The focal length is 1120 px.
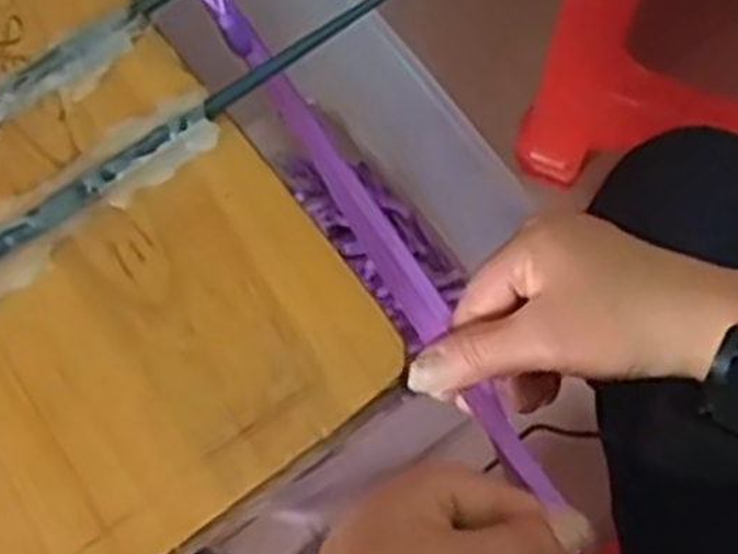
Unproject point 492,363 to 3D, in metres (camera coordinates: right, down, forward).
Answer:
(0.051, 0.035, 0.454)

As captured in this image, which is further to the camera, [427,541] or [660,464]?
[660,464]

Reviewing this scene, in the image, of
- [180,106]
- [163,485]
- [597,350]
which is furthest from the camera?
[597,350]

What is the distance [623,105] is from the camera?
96.6 centimetres

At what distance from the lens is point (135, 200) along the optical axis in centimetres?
37.5

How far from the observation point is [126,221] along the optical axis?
372mm

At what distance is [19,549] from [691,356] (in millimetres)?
251

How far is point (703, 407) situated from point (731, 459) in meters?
0.024

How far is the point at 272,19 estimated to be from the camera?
0.999m

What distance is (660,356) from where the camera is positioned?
1.410 ft

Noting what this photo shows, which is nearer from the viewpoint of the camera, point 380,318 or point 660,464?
point 380,318

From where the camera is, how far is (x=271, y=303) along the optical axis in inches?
13.99

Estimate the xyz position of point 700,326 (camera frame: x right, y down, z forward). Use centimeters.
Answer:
(12.8, 1.9, 42.3)

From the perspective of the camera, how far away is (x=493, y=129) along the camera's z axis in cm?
131.2

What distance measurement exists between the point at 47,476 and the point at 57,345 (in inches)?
1.64

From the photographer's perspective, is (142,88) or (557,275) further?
(557,275)

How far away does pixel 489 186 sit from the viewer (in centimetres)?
91.8

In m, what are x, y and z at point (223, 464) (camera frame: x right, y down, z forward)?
(-0.043, 0.056, 0.337)

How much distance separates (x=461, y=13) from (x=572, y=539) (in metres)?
0.955

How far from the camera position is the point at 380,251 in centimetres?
45.4

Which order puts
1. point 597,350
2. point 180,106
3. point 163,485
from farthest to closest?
point 597,350 > point 180,106 > point 163,485

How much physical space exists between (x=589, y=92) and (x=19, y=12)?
657 mm

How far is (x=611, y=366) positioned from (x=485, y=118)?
90.2 centimetres
